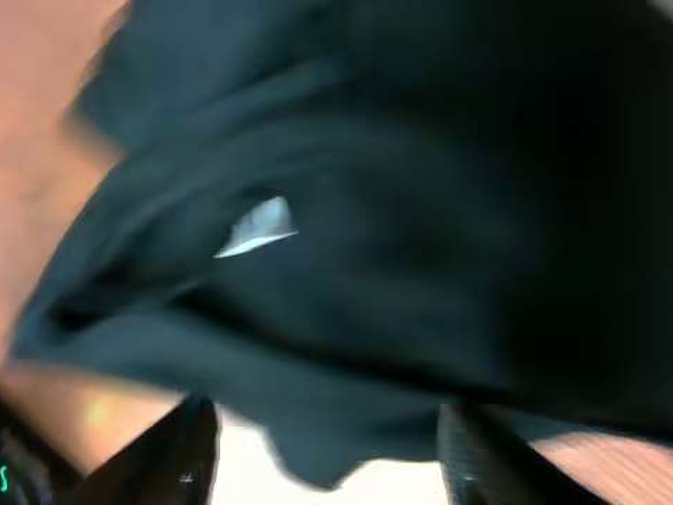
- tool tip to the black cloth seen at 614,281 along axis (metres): 0.06
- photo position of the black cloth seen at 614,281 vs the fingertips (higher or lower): higher
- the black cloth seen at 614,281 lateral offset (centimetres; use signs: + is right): 9
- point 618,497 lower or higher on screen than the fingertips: lower
